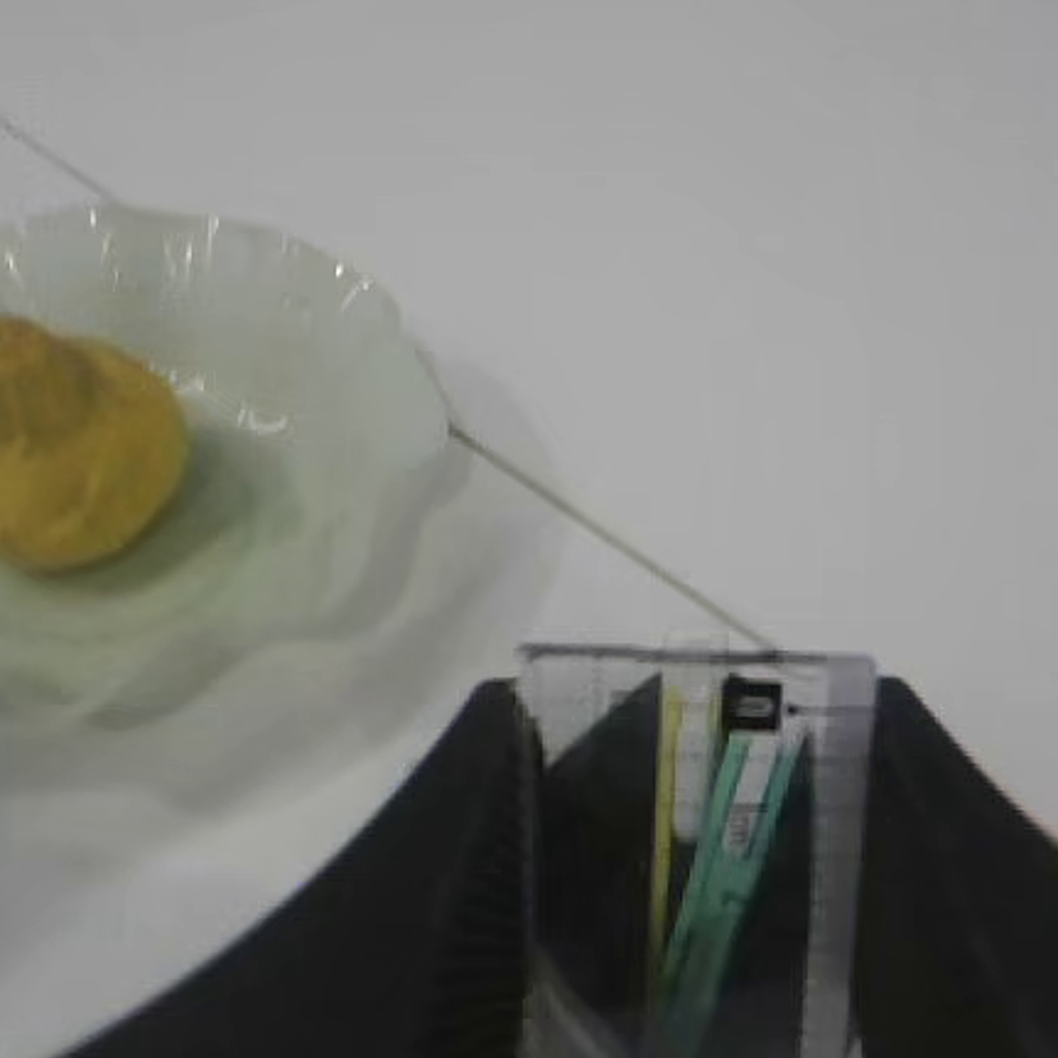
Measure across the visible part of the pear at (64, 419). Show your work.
Physical size ≈ 7.4 cm
Edges: (62, 335), (69, 571)
Size in the image = √((69 − 62)² + (571 − 335)²) = 236 px
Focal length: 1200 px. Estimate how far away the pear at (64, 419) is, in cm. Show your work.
Distance from the camera = focal length × physical size / size in the image = 1200 × 7.4 / 236 = 37.6 cm
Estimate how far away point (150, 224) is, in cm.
45.4
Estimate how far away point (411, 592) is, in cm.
41.3
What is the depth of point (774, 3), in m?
0.768
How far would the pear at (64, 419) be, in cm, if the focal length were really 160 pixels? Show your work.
Distance from the camera = focal length × physical size / size in the image = 160 × 7.4 / 236 = 5.0 cm
